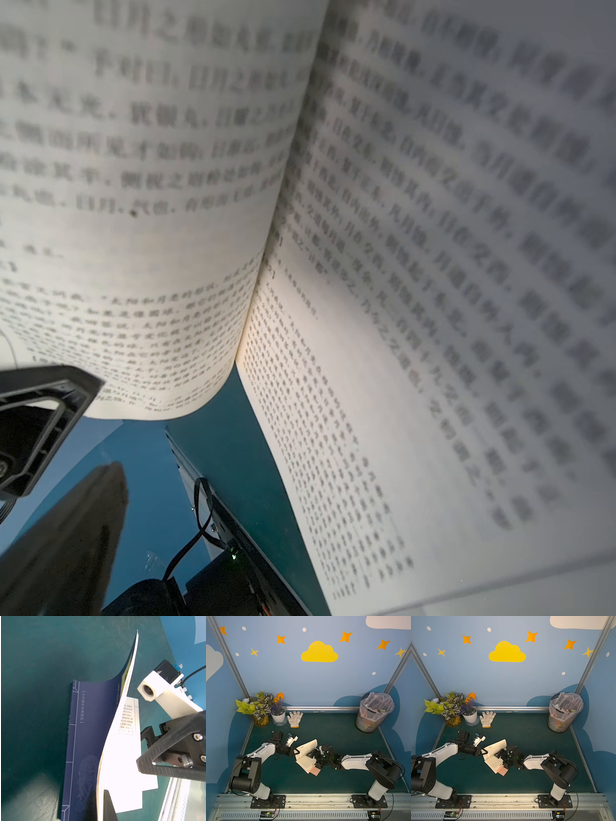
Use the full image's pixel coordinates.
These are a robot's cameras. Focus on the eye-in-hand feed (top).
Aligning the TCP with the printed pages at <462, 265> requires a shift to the right.
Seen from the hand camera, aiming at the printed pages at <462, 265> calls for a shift up.
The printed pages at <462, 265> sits 2.5 in from the camera.
